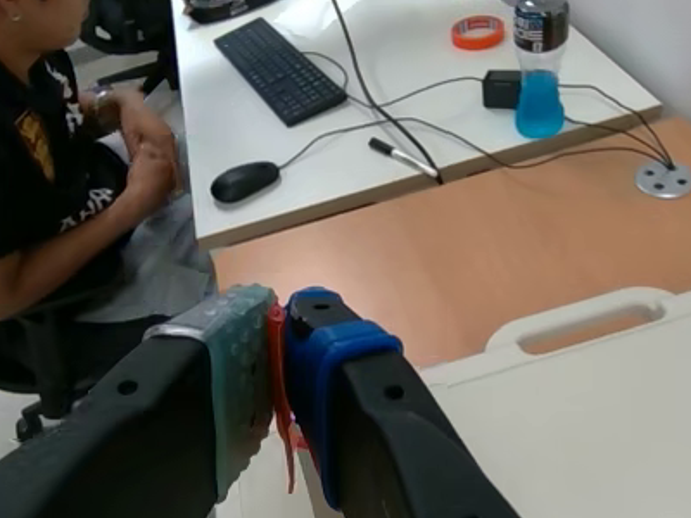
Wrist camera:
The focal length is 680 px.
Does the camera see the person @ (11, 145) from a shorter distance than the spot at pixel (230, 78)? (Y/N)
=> Y
